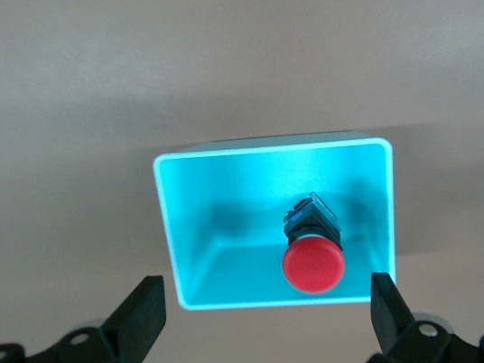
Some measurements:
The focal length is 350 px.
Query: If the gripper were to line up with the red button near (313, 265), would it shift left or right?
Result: right
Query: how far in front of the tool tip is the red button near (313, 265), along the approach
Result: 4.9 centimetres
